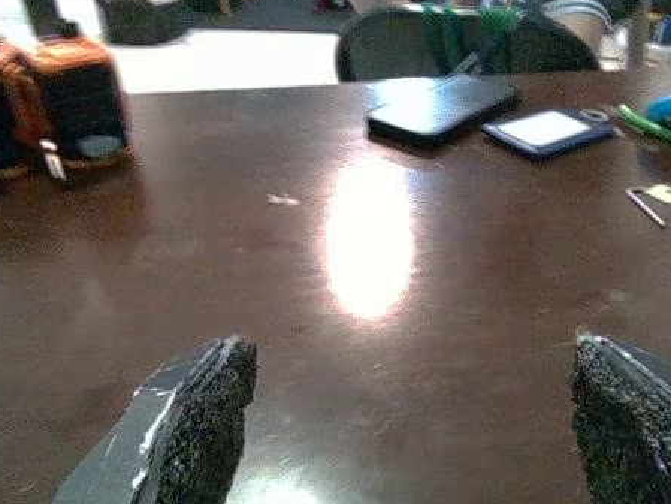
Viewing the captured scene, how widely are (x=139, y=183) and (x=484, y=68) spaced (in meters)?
0.573

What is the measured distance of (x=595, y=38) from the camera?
45.61 inches

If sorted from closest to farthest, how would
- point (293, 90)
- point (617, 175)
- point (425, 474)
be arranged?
point (425, 474) < point (617, 175) < point (293, 90)

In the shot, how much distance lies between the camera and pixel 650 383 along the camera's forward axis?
87 mm

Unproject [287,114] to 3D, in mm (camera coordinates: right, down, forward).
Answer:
(-48, -138, 618)

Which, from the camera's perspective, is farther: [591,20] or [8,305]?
[591,20]

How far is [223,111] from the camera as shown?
626 mm

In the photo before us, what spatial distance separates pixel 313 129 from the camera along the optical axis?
58.1 centimetres

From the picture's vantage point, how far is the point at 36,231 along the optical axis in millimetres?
431

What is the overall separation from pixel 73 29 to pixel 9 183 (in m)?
0.143

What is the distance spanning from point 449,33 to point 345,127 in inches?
15.01

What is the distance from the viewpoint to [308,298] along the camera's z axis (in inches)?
13.93

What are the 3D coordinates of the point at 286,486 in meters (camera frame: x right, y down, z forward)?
(-0.020, 0.095, 0.242)

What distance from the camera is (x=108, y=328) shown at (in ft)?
1.103

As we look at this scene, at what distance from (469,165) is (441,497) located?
0.325m

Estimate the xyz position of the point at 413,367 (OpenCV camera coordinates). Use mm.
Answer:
(39, 58, 302)

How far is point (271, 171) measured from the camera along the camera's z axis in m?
0.506

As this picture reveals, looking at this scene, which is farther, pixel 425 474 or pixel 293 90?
pixel 293 90

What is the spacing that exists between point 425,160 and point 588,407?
429 mm

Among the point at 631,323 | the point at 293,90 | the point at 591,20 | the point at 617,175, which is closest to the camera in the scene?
the point at 631,323

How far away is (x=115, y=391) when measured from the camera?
293 millimetres

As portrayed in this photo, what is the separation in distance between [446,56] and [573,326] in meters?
0.658
